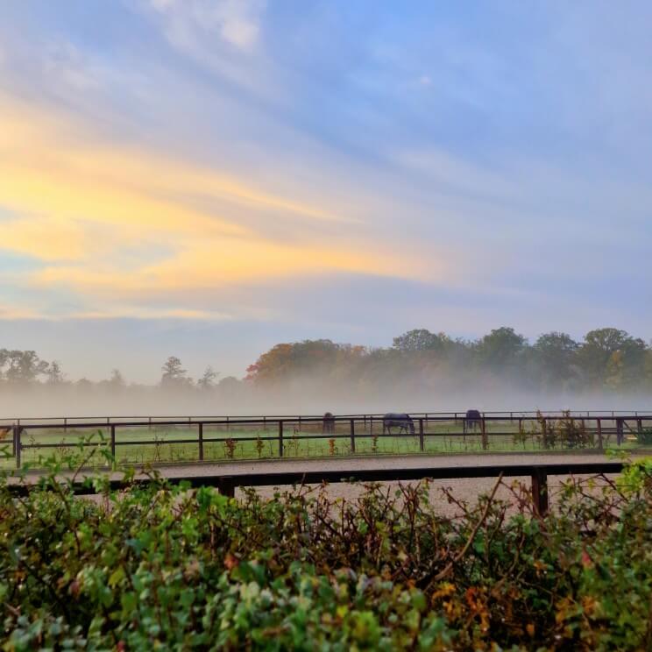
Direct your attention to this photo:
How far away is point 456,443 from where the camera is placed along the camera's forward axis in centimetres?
2528

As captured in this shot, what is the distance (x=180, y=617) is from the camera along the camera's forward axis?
2178mm

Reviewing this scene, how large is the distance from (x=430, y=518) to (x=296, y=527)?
0.76 meters

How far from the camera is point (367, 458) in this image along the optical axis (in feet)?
60.8

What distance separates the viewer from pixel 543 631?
126 inches

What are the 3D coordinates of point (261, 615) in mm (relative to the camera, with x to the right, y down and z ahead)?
(-190, 856, 2061)

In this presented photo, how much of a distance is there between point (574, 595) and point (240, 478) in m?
2.12

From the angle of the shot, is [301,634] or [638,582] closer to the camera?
[301,634]

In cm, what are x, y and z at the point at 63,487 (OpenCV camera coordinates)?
(-157, 96, 416)

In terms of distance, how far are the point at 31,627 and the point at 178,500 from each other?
5.79m

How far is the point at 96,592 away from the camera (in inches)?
92.6

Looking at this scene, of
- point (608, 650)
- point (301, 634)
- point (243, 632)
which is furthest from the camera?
point (608, 650)

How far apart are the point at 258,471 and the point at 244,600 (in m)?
13.3

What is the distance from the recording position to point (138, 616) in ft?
7.45

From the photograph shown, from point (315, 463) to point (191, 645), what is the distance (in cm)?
1526

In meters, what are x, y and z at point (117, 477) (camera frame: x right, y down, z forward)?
(-4.19, 3.04, 14.02)

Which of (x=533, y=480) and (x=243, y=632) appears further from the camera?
(x=533, y=480)

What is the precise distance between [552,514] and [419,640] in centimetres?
197

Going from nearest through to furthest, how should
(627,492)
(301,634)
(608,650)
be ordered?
(301,634) < (608,650) < (627,492)

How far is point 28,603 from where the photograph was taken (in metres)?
3.00

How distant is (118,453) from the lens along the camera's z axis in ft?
74.6

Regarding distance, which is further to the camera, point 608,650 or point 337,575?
point 608,650

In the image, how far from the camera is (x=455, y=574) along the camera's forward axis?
3.62 m
